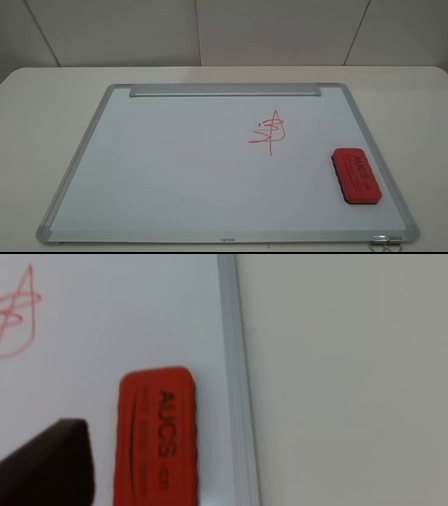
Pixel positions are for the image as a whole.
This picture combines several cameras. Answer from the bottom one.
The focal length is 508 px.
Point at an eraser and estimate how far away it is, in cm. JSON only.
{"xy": [158, 436], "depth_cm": 36.1}
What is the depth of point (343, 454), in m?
0.38
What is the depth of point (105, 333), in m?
0.42
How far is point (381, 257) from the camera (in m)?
0.46
